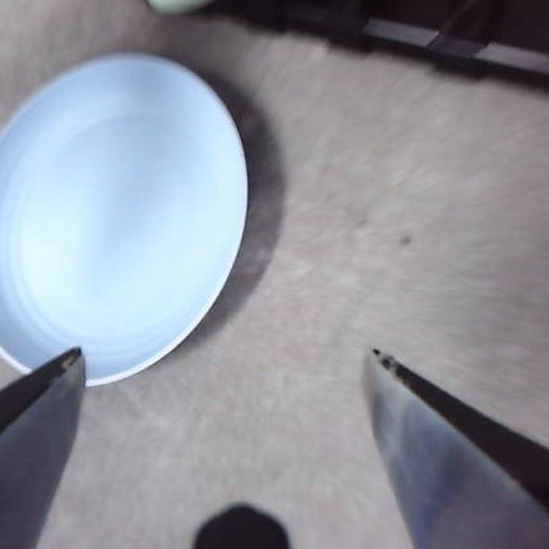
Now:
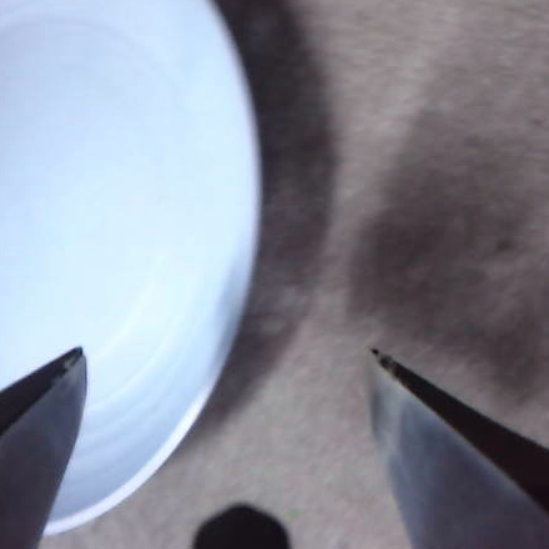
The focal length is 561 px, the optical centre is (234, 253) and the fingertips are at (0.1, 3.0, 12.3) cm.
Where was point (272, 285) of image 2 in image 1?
[252, 248]
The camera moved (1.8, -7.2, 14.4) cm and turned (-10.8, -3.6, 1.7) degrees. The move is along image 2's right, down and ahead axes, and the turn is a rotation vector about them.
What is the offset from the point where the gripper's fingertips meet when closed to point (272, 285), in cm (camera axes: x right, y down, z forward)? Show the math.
Same point in image 1: (252, 248)
Lens distortion: small
With the camera's turn undone = (252, 248) rotated by (10.8, 3.6, -1.7) degrees = (286, 139)
Disparity in y = 139 − 285 = -146 px
Pixels from centre = 139 − 253 = -114 px
Depth = (focal length × move down − pixels from centre × move ahead) / disparity = (561 × (-7.2) − (-114) × 14.4) / (-146) = (-4039.2 − (-1641.6)) / (-146) = -2397.6 / (-146) = 16.4 cm
Right of the camera = (x − centre x) × depth / focal length = (272 − 234) × 16.4 / 561 = 1.1 cm
Down from the camera = (y − centre y) × depth / focal length = (285 − 253) × 16.4 / 561 = 0.9 cm
Offset = (right, down, depth) − fingertips = (1.1, 0.9, 16.4) − (0.1, 3.0, 12.3) = (1.0, -2.1, 4.1) cm
Between the fingers? no
